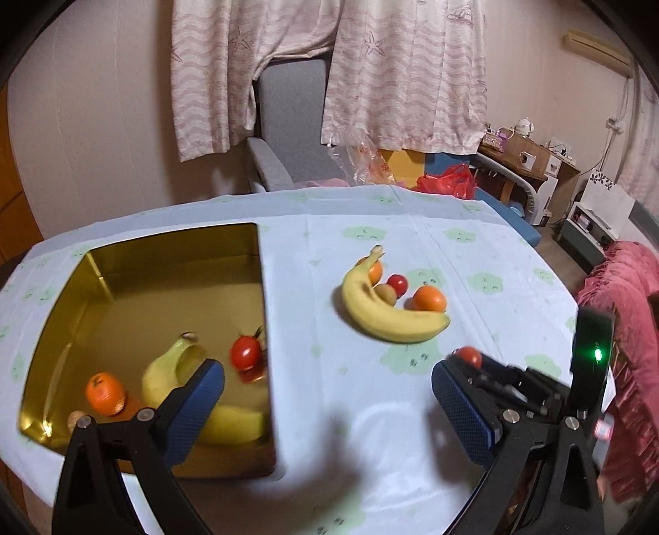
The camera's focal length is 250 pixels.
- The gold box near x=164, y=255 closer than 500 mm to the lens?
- Yes.
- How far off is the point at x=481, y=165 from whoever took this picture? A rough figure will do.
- The depth is 1211 mm.
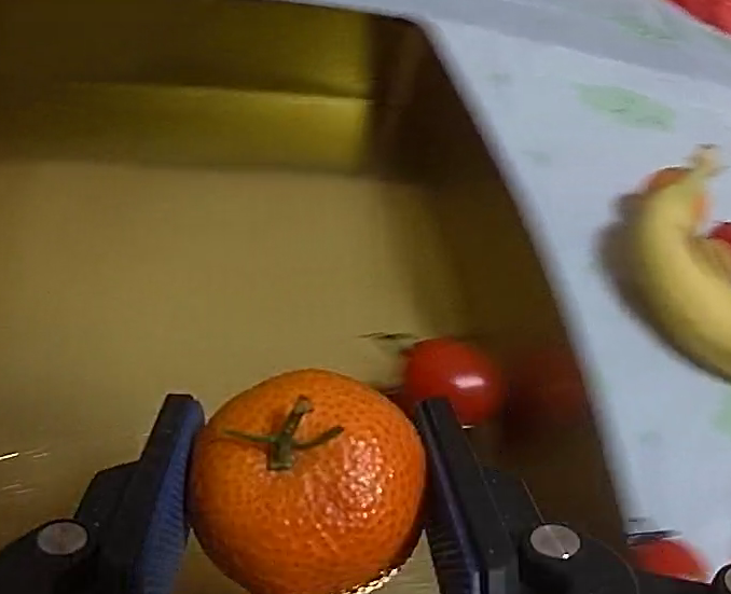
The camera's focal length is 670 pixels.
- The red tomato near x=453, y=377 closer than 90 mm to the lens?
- No.
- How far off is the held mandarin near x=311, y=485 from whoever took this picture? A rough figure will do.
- The depth is 94 mm.
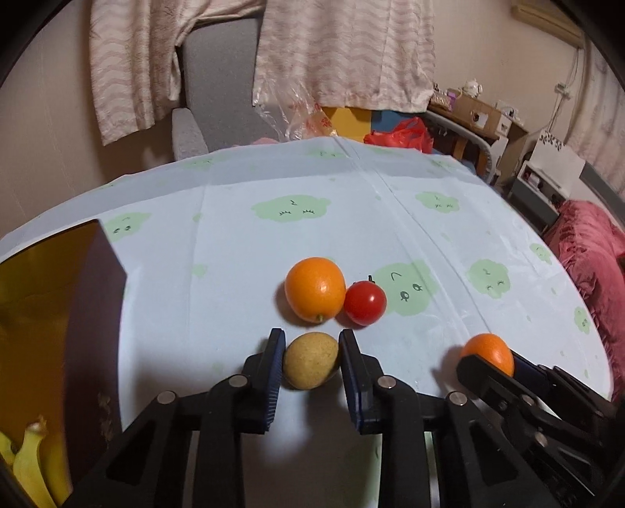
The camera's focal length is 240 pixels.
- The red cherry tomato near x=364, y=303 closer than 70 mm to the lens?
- No.
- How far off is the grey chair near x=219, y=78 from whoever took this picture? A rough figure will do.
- The depth is 560 mm.
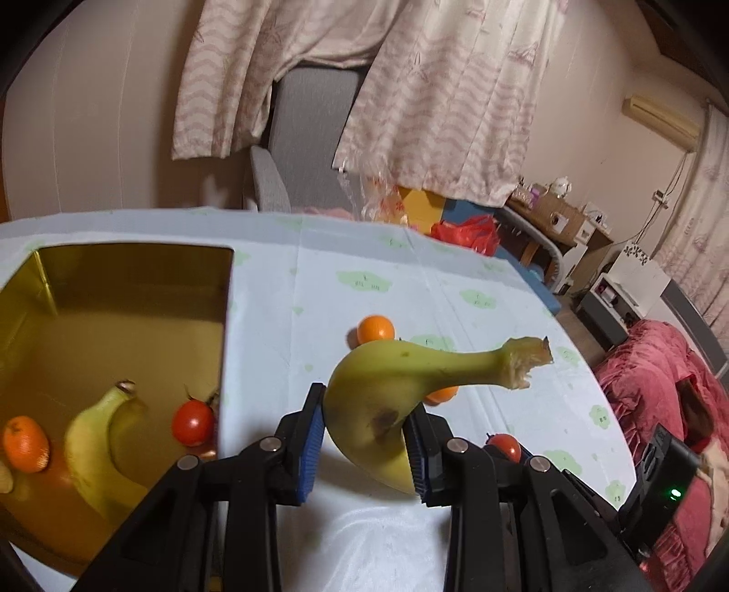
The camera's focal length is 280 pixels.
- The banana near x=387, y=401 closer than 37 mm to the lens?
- No.
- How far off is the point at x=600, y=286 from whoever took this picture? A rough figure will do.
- The depth is 1695 mm.
